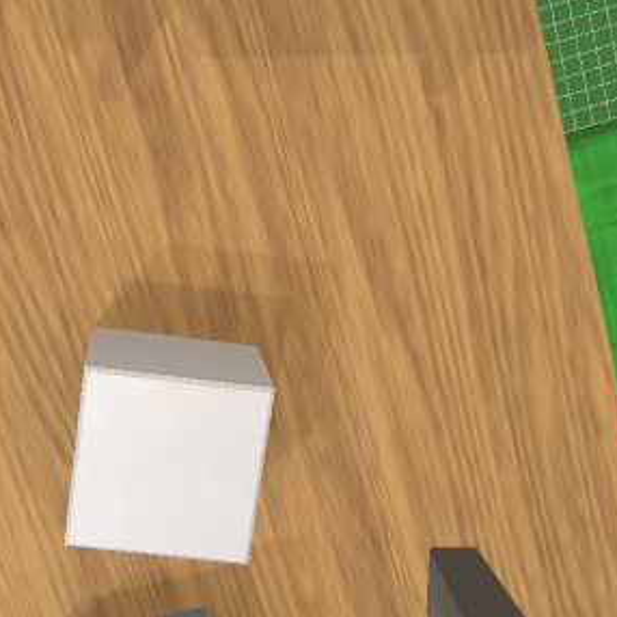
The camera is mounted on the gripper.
- camera depth of point (x=251, y=89): 29.8 cm.
- camera depth of point (x=167, y=503): 26.6 cm.
- camera depth of point (x=76, y=512): 26.3 cm.
- camera depth of the block @ (x=169, y=445): 26.3 cm.
- camera depth of point (x=59, y=268): 29.9 cm.
- camera depth of point (x=240, y=398): 26.4 cm.
- Euclidean the block @ (x=169, y=445)–point (x=240, y=398): 2.3 cm.
